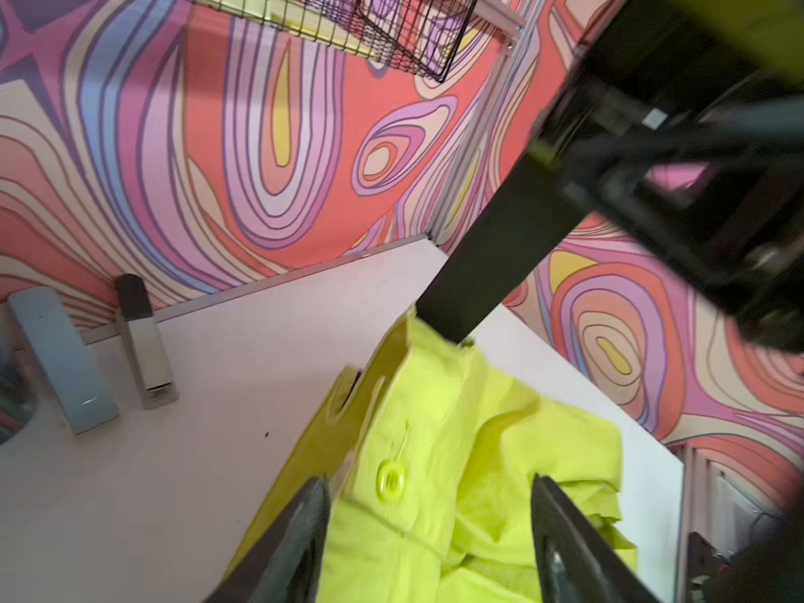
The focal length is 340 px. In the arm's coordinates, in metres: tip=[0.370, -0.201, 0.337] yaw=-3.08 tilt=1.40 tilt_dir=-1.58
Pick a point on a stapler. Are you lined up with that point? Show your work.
Stapler: pixel (147, 351)
Spot straight below the gripper: below the picture
Error right in the picture: about -0.224 m
Error up in the picture: about 0.226 m
Picture right, in the arm's axes = (cos(yaw), sin(yaw)) = (cos(-3.08), sin(-3.08)) = (-0.998, -0.062)
Picture up, in the arm's axes = (-sin(yaw), cos(yaw)) = (0.062, -0.998)
Move = error right * picture right + error up * picture up = -0.224 * (-0.998, -0.062) + 0.226 * (0.062, -0.998) = (0.238, -0.212) m
Goal = tip + move = (0.370, -0.201) + (0.238, -0.212) = (0.608, -0.413) m
Distance to move = sqrt(0.238^2 + (-0.212)^2) = 0.319 m
Lined up (within 0.02 m)? 0.319 >= 0.02, so no
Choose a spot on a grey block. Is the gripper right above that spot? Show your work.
Grey block: pixel (60, 362)
Spot straight below the gripper: below the picture
Error right in the picture: about -0.270 m
Error up in the picture: about 0.181 m
Picture right, in the arm's axes = (cos(yaw), sin(yaw)) = (cos(-3.08), sin(-3.08)) = (-0.998, -0.062)
Picture up, in the arm's axes = (-sin(yaw), cos(yaw)) = (0.062, -0.998)
Move = error right * picture right + error up * picture up = -0.270 * (-0.998, -0.062) + 0.181 * (0.062, -0.998) = (0.281, -0.164) m
Goal = tip + move = (0.370, -0.201) + (0.281, -0.164) = (0.651, -0.365) m
Distance to move = sqrt(0.281^2 + (-0.164)^2) = 0.325 m
Lined up (within 0.02 m)? 0.325 >= 0.02, so no
